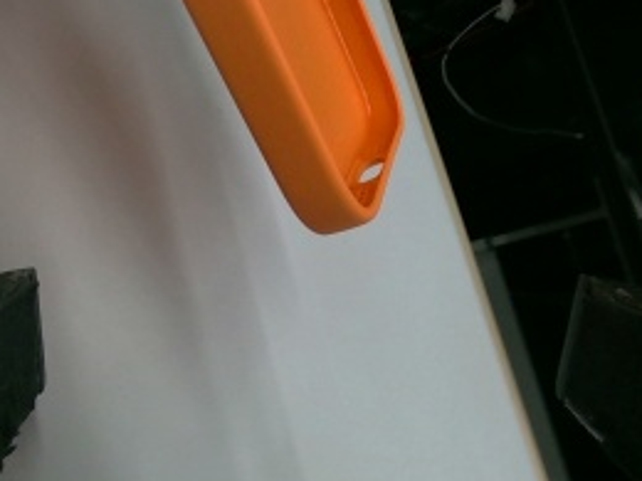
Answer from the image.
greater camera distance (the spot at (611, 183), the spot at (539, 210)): spot at (539, 210)
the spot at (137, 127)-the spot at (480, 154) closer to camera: spot at (137, 127)
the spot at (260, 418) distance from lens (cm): 17.6
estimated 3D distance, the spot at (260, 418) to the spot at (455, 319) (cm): 21.0
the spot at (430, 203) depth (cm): 37.9
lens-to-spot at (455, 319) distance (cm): 35.8
